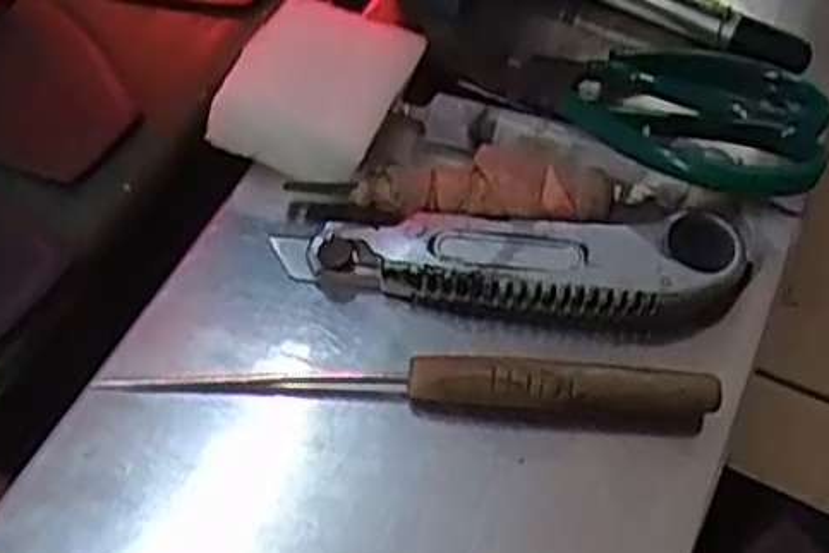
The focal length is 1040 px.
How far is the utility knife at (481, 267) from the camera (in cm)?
37.0
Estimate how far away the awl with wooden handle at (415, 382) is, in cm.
34.3
